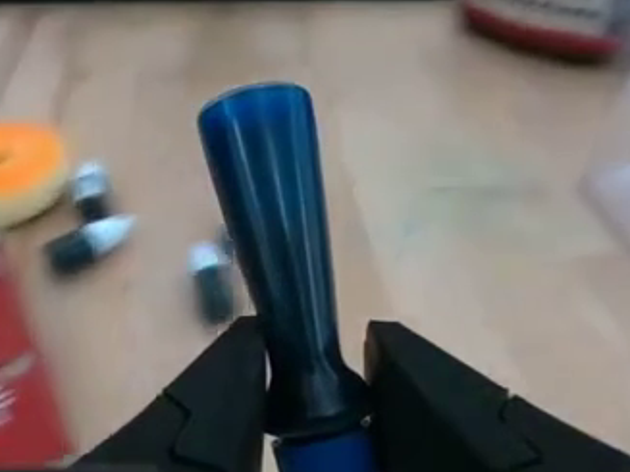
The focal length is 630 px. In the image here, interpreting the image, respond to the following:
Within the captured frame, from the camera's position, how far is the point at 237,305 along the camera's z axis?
0.308m

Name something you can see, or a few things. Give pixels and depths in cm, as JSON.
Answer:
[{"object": "bright blue cap", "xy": [324, 459], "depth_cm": 9.1}]

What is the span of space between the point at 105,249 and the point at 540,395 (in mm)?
221

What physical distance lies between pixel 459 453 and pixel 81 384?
0.234 metres

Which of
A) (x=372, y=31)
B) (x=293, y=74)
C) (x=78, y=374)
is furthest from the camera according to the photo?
(x=372, y=31)

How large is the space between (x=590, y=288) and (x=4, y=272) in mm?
293

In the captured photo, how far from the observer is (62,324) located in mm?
287

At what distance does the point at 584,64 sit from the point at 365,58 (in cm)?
18.5

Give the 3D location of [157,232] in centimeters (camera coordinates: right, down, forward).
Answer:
(-8.9, -0.2, 34.3)

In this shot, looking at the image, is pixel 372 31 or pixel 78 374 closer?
pixel 78 374

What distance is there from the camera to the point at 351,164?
1.337 feet

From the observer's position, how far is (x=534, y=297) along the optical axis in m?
0.332

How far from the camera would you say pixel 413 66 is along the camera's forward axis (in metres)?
0.522

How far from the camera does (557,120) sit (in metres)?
0.470

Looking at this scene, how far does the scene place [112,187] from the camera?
14.52 inches

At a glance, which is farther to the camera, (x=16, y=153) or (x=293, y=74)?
(x=293, y=74)

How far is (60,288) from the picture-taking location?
0.305 metres

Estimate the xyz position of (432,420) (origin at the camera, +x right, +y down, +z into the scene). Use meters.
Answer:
(0.013, 0.022, 0.074)
